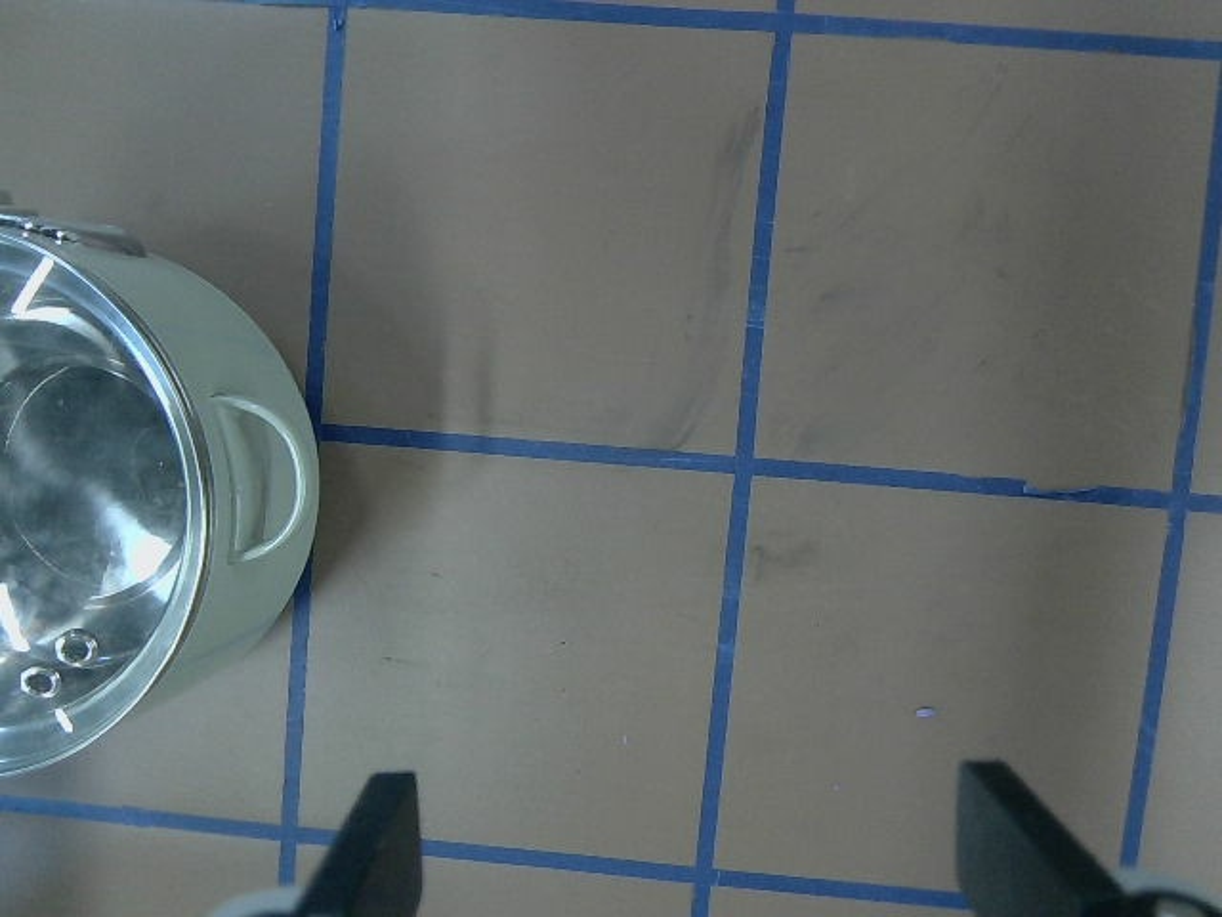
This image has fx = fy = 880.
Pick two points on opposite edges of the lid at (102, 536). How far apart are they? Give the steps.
Physical size: about 18.8 cm
Edges: (102, 287), (102, 730)
Size in pixels = 730 - 287 = 443 px
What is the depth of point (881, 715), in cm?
49.8
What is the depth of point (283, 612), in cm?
51.0
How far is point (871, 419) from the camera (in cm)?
48.6
